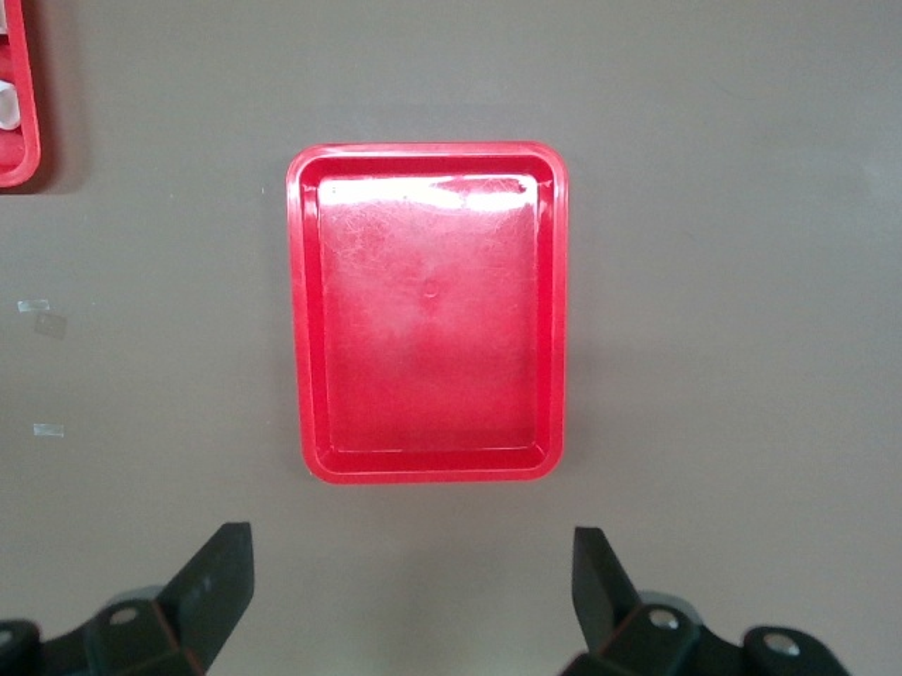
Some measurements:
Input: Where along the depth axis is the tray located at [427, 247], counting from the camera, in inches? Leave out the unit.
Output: 21.5
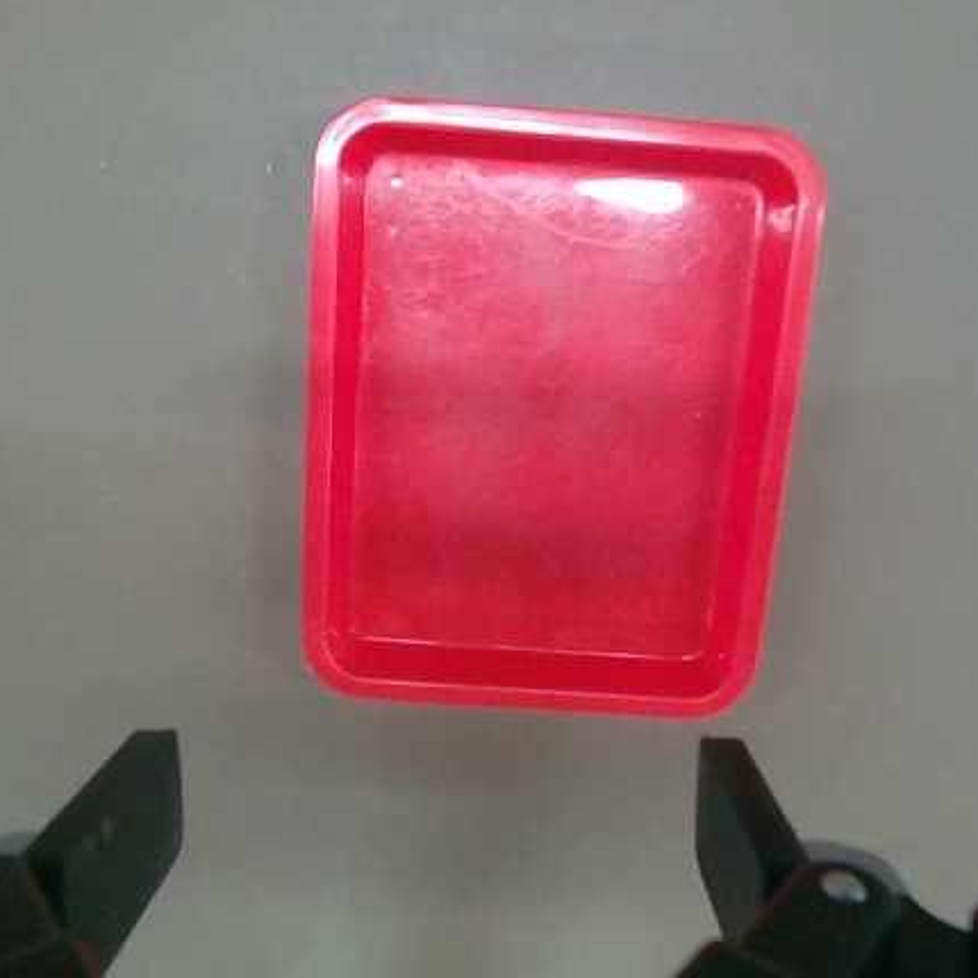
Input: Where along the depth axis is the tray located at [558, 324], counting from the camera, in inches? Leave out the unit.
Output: 19.5
